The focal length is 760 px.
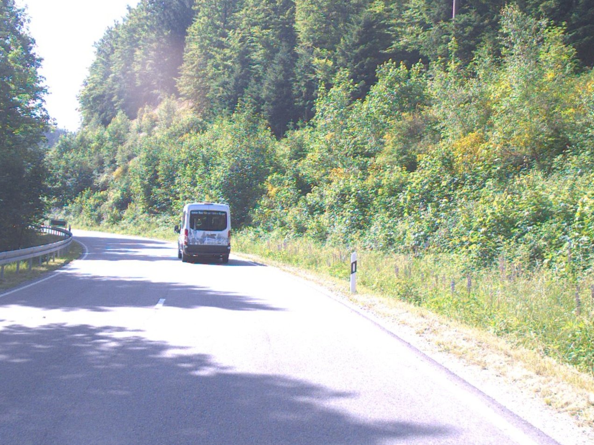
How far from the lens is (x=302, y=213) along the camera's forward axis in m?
47.2

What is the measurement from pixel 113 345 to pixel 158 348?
0.75 metres

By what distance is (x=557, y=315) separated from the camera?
11.3 metres

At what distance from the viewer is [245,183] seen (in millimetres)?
59979

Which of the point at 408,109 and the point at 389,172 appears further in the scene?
the point at 408,109

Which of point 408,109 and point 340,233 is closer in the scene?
point 340,233

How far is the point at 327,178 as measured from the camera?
49.6 metres

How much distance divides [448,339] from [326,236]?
1114 inches

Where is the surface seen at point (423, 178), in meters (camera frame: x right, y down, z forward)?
(5.34, -1.76, 31.95)

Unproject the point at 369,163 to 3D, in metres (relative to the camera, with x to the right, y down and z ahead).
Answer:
(4.11, -3.18, 42.89)

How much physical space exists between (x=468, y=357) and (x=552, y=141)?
19276 millimetres

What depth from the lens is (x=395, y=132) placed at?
38.3 m

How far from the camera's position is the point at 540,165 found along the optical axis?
2789 cm

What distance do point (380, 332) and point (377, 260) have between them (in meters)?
15.2

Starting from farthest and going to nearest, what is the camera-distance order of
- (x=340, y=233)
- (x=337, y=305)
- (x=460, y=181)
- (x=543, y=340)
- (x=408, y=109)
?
(x=408, y=109)
(x=340, y=233)
(x=460, y=181)
(x=337, y=305)
(x=543, y=340)

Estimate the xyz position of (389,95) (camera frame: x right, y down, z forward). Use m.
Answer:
(5.12, -6.71, 41.93)

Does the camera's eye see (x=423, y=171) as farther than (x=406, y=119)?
No

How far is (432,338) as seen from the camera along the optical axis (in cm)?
1094

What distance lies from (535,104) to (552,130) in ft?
4.00

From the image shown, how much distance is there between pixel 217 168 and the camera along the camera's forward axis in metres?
60.7

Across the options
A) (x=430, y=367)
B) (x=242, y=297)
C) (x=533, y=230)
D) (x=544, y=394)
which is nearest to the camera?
(x=544, y=394)

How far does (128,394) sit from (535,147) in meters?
23.4

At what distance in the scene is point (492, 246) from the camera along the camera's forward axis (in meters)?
20.8
